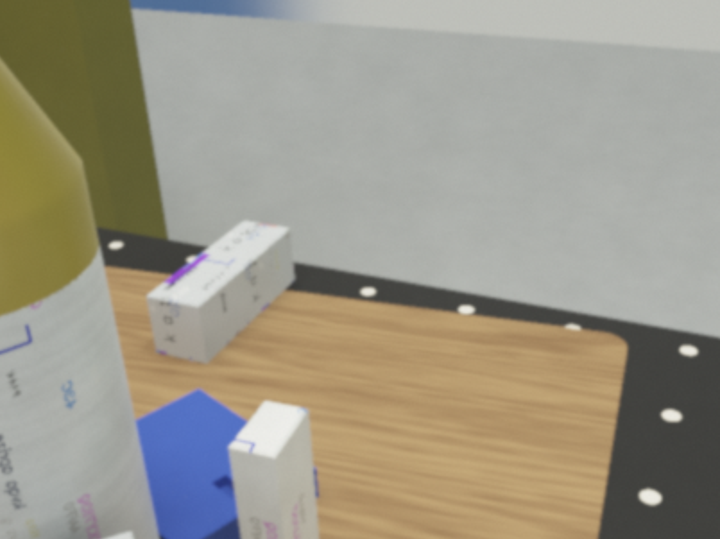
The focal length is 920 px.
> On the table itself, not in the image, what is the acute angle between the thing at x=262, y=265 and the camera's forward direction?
25°
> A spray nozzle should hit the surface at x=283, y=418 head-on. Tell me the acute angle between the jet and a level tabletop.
89°
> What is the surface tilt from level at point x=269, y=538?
90°
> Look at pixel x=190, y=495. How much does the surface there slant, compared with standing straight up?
90°
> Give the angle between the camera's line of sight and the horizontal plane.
27°
